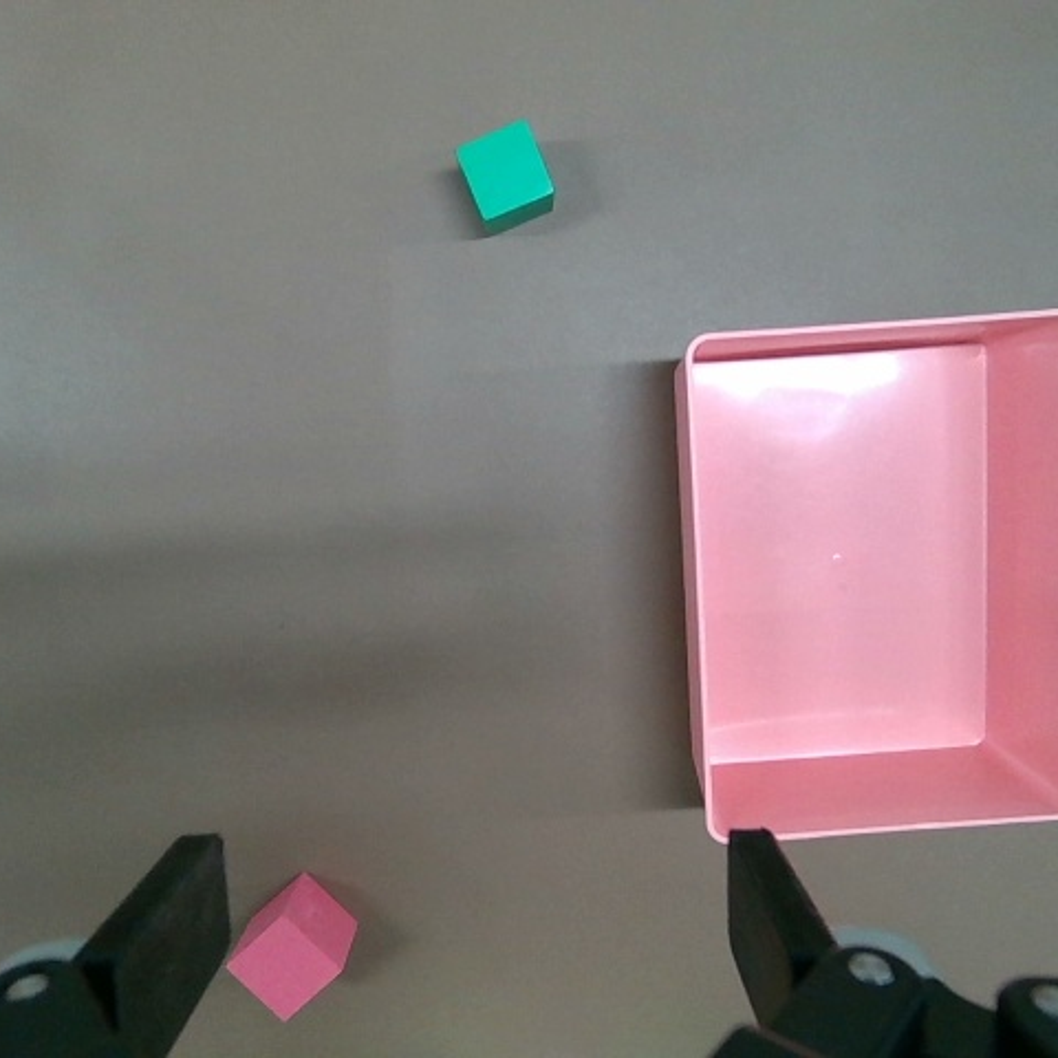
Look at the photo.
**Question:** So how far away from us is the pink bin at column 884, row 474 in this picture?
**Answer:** 0.609m

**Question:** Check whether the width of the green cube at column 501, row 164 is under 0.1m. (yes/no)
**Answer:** yes

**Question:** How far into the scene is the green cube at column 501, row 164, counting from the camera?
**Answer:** 0.536m

